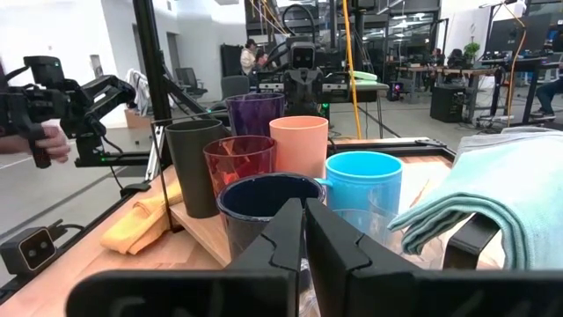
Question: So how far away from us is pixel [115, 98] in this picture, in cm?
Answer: The depth of pixel [115, 98] is 85.3 cm.

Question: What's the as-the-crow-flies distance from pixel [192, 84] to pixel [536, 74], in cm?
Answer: Measured point to point, pixel [192, 84] and pixel [536, 74] are 543.3 cm apart.

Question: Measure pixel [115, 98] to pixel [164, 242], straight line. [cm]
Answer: The distance separating pixel [115, 98] and pixel [164, 242] is roughly 60.8 cm.

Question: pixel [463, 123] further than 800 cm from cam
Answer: Nope

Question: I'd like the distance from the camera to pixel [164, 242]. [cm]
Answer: Pixel [164, 242] lies at roughly 43.9 cm from the camera.

